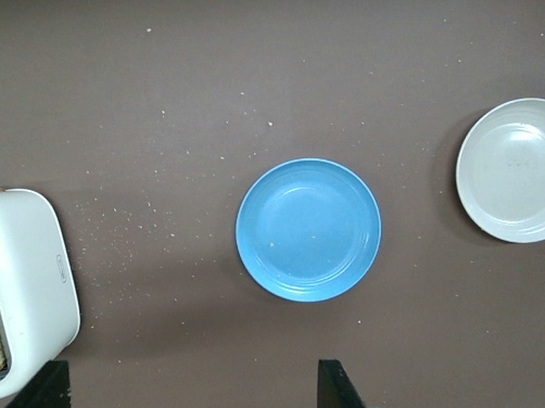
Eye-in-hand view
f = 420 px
Input: Judging by the camera image, is 'the gripper is not to the left of the toaster' false or true?
Output: true
Input: If you stood in front of the camera looking at it, would the toaster be on your left?
Output: no
